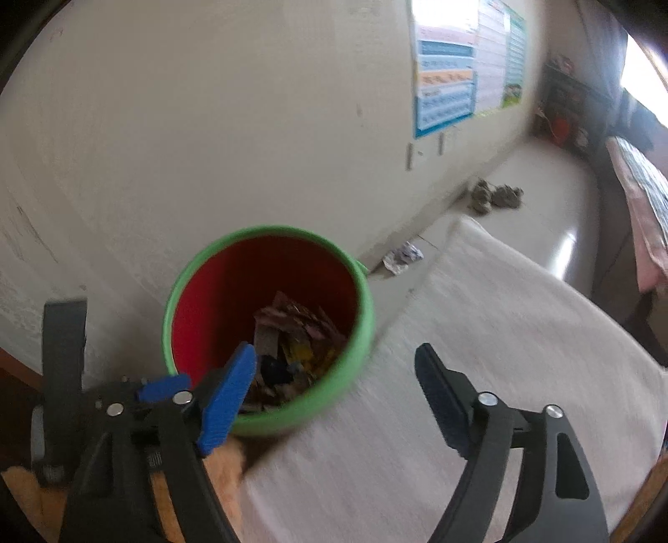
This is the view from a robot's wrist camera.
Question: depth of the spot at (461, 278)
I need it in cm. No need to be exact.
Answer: Roughly 27 centimetres.

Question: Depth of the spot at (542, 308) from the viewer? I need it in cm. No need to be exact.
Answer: Roughly 23 centimetres.

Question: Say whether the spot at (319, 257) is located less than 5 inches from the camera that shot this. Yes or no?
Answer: No.

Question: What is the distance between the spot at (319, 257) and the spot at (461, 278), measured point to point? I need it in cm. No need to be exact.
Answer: Roughly 17 centimetres.

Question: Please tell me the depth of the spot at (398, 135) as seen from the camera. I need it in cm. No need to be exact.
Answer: Roughly 55 centimetres.

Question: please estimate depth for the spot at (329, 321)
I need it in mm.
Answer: Roughly 383 millimetres.

